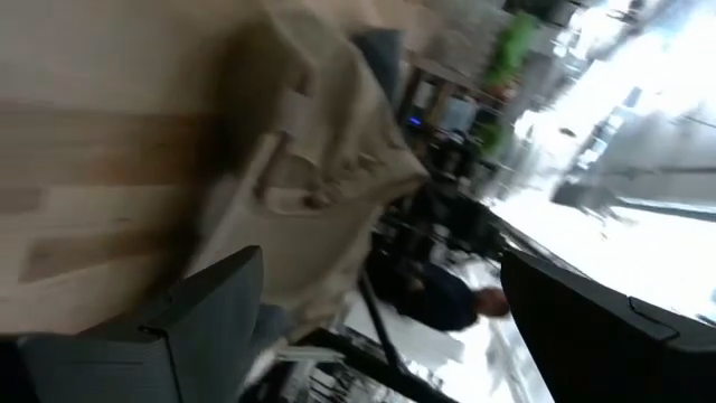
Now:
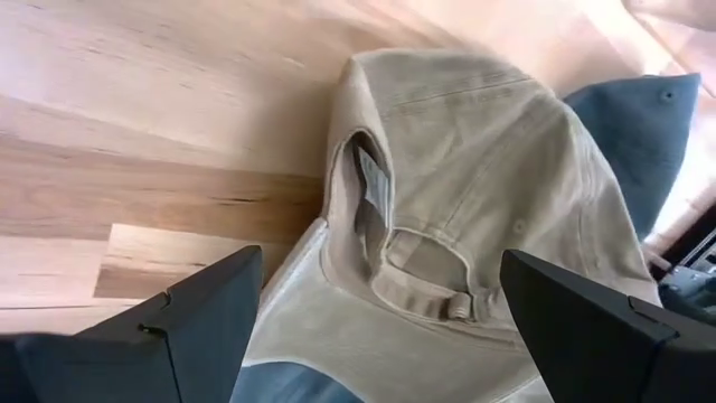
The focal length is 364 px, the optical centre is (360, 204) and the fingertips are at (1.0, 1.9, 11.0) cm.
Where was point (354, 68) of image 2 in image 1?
[279, 29]
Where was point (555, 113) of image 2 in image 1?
[350, 52]
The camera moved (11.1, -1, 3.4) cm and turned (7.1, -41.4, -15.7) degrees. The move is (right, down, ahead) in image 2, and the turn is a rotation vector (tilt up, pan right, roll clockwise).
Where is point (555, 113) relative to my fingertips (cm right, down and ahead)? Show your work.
In image 1: (350, 52)
Lens distortion: small
Corrected for the turn = (350, 52) rotated by (-7.1, 41.4, 15.7) degrees = (708, 110)
Shift in x = 708 − 555 = 153 px
Pixels from centre = 708 − 360 = 348 px
Depth = (focal length × move right − pixels from centre × move ahead) / shift = (364 × 11.1 − 348 × 3.4) / 153 = (4040.4 − 1183.2) / 153 = 2857.2 / 153 = 18.7 cm
Right of the camera = (x − centre x) × depth / focal length = (555 − 360) × 18.7 / 364 = 10.0 cm
Down from the camera = (y − centre y) × depth / focal length = (113 − 204) × 18.7 / 364 = -4.7 cm
Offset = (right, down, depth) − fingertips = (10.0, -4.7, 18.7) − (1.0, 1.9, 11.0) = (9.0, -6.6, 7.7) cm
Is that point where the fingertips would close? no
